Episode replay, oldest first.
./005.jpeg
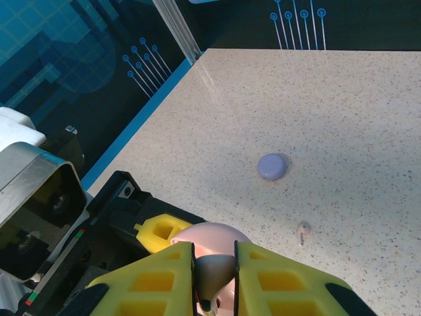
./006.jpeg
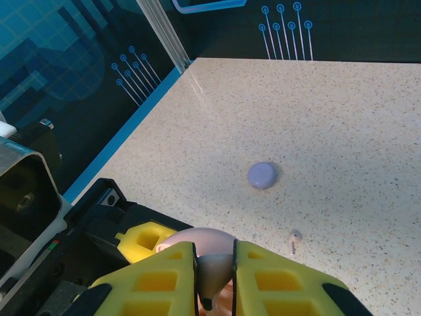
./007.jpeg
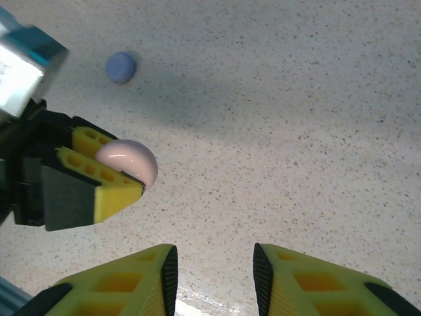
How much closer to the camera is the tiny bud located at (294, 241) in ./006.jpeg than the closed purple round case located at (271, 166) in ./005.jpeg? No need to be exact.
71 millimeters
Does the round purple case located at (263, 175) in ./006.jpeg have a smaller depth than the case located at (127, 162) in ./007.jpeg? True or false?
false
